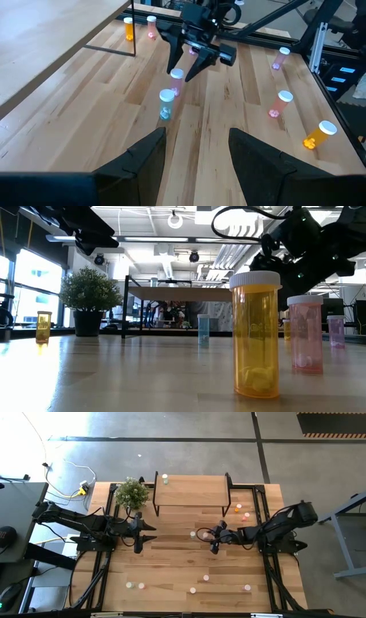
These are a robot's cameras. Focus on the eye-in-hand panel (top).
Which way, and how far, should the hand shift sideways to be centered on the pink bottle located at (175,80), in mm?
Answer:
I'd say 28mm left.
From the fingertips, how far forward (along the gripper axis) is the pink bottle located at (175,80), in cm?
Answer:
Approx. 27.9cm.
